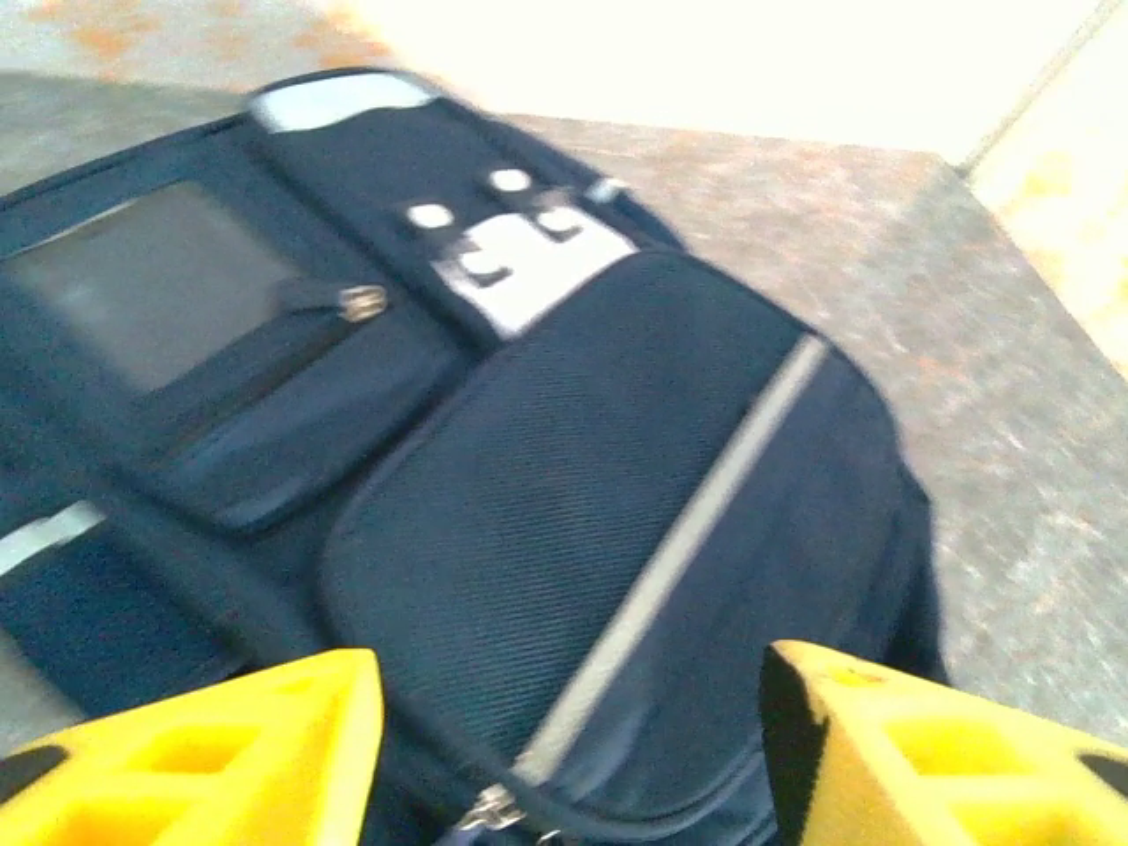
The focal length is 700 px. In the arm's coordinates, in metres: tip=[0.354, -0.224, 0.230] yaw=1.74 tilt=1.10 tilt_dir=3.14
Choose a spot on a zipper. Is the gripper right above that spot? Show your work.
Zipper: at (496, 811)
Going straight down, the gripper lands at: (412, 814)
Gap right in the image ≈ 0.023 m
Gap up in the image ≈ 0.000 m
Image right, in the arm's axes = (cos(yaw), sin(yaw)) = (cos(1.74), sin(1.74)) = (-0.168, 0.986)
Image up, in the arm's axes = (-sin(yaw), cos(yaw)) = (-0.986, -0.168)
Move = gap right * image right + gap up * image up = 0.023 * (-0.168, 0.986) + 0.000 * (-0.986, -0.168) = (-0.004, 0.023) m
Goal = tip + move = (0.354, -0.224) + (-0.004, 0.023) = (0.350, -0.201) m
Distance to move = sqrt((-0.004)^2 + 0.023^2) = 0.023 m
Lined up (within 0.02 m)? 0.023 >= 0.02, so no
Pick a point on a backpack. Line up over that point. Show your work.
Backpack: at (385, 383)
Going straight down, the gripper lands at: (412, 814)
Gap right in the image ≈ -0.032 m
Gap up in the image ≈ 0.141 m
Image right, in the arm's axes = (cos(yaw), sin(yaw)) = (cos(1.74), sin(1.74)) = (-0.168, 0.986)
Image up, in the arm's axes = (-sin(yaw), cos(yaw)) = (-0.986, -0.168)
Move = gap right * image right + gap up * image up = -0.032 * (-0.168, 0.986) + 0.141 * (-0.986, -0.168) = (-0.134, -0.055) m
Goal = tip + move = (0.354, -0.224) + (-0.134, -0.055) = (0.220, -0.279) m
Distance to move = sqrt((-0.134)^2 + (-0.055)^2) = 0.145 m
Lined up before moving (within 0.02 m)? 0.145 >= 0.02, so no
